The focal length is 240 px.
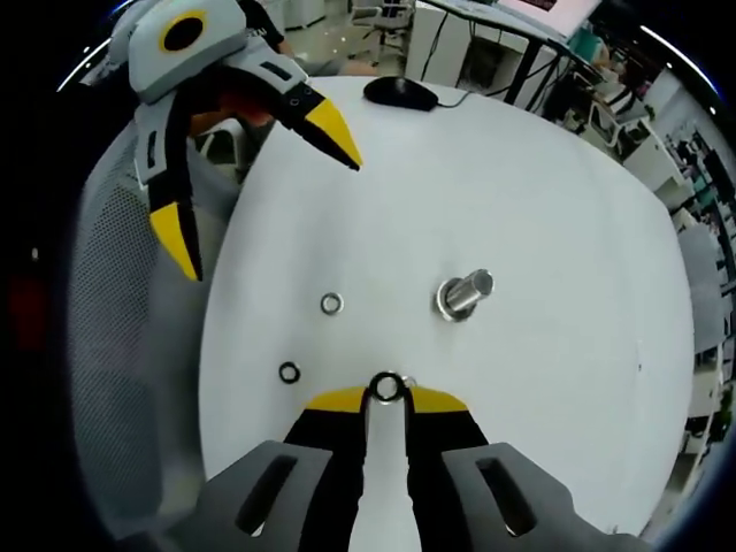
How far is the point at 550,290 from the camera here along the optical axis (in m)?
0.22

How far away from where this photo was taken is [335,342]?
0.19 metres

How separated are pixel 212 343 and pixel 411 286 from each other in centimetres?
19.3

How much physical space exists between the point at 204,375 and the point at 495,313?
0.922ft

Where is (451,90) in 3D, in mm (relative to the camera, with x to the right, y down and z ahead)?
(132, -337, 317)

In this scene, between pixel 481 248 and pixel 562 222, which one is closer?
pixel 481 248

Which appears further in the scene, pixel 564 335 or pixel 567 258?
pixel 567 258

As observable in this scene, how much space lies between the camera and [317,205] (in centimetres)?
23.1

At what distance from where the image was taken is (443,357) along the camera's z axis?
194mm

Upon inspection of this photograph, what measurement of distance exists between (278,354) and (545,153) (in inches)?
18.00

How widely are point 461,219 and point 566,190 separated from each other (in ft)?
0.70

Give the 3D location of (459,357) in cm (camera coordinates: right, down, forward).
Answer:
(7.1, 6.5, 19.4)

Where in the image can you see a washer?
[389, 389]

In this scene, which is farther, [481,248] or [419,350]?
[481,248]

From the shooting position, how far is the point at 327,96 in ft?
0.97

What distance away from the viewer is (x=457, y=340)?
0.20m

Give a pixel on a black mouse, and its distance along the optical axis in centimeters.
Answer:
(400, 94), 27.1 centimeters

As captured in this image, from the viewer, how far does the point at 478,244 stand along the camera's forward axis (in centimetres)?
22.6

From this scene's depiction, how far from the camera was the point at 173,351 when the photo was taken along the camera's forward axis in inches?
6.52
